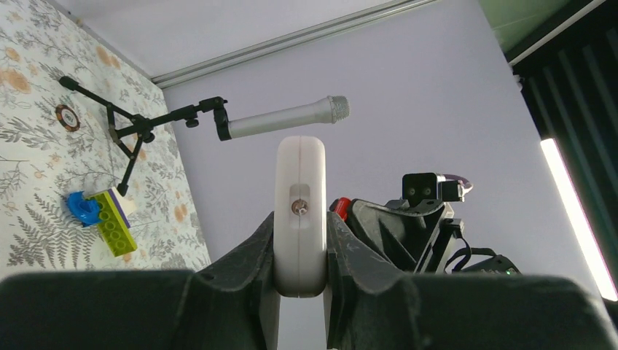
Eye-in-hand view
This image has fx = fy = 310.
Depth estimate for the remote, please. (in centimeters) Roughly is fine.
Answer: roughly 10 cm
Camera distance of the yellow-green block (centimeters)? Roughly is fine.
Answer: roughly 44 cm
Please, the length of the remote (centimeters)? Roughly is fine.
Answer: roughly 5 cm
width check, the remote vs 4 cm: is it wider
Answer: no
